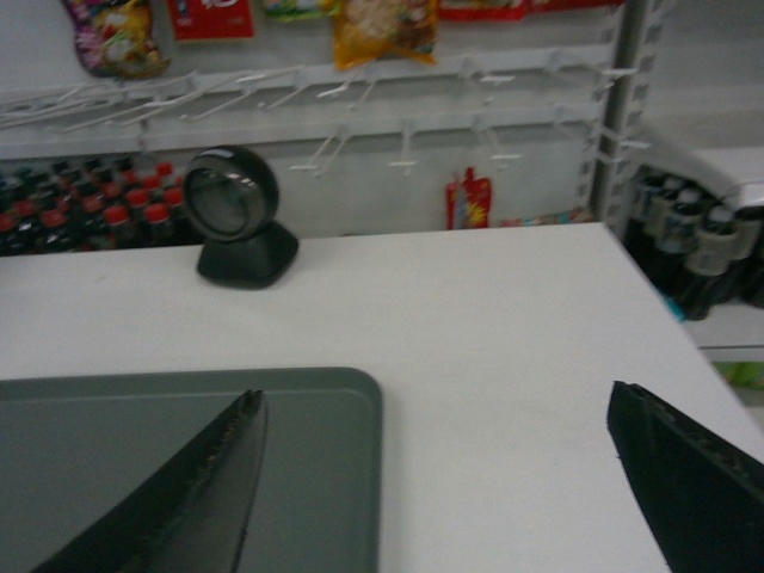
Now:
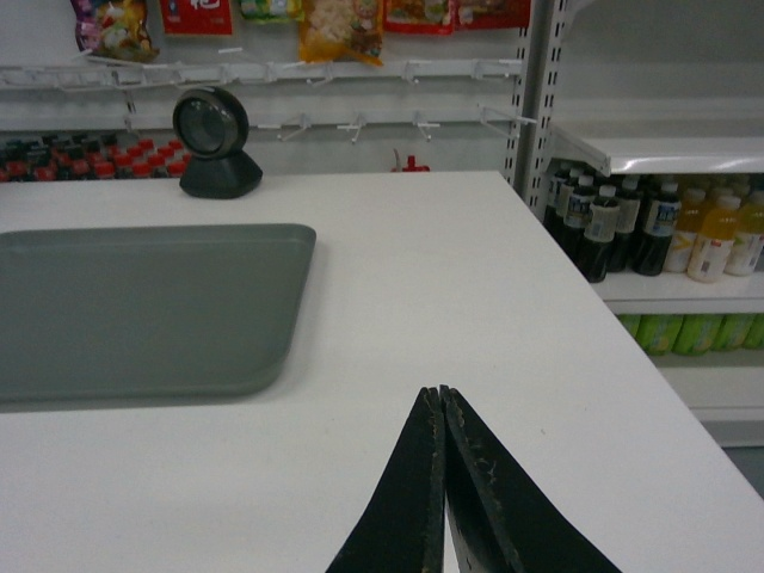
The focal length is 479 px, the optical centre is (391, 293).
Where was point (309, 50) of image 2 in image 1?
[346, 50]
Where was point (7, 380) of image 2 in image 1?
out of view
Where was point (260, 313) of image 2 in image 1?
out of view
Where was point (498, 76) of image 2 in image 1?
[578, 68]
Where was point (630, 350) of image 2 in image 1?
out of view
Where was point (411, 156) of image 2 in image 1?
[469, 169]
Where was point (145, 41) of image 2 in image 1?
[152, 52]
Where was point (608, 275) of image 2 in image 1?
[710, 309]
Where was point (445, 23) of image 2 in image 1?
[514, 5]
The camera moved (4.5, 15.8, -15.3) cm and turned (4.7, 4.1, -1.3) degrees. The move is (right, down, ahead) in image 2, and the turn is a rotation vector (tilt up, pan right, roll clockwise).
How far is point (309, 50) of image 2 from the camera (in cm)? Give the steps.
Same point in image 1: (346, 50)
Lens distortion: small
With the camera's turn undone = (346, 50) rotated by (-4.7, -4.1, 1.3) degrees = (318, 94)
Shift in y = 94 − 50 = 44 px
Pixels from centre = 94 − 293 = -199 px
Depth = (focal length × move down − pixels from centre × move ahead) ÷ shift = (479 × 15.8 − (-199) × (-15.3)) ÷ 44 = (7568.2 − 3044.7) ÷ 44 = 4523.5 ÷ 44 = 102.8 cm
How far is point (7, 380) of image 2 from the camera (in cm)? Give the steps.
Same point in image 1: out of view, so can't triangulate
Depth ≈ 32.3 cm
